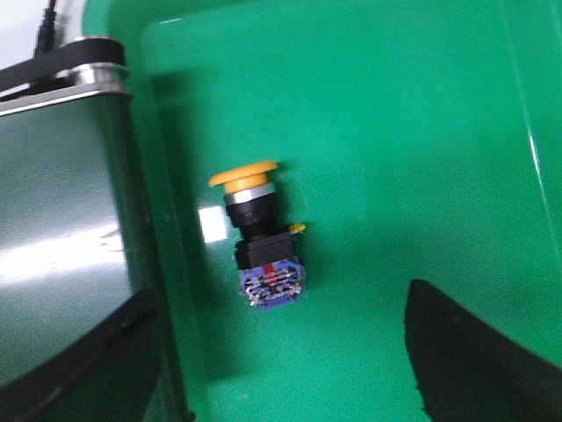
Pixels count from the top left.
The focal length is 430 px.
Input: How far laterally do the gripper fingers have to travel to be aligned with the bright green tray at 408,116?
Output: Probably 3.0in to the right.
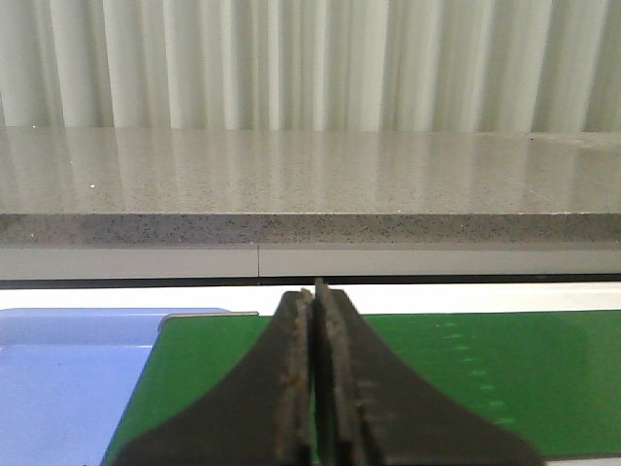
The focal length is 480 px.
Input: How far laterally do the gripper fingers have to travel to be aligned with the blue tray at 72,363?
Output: Probably 8.3in to the left.
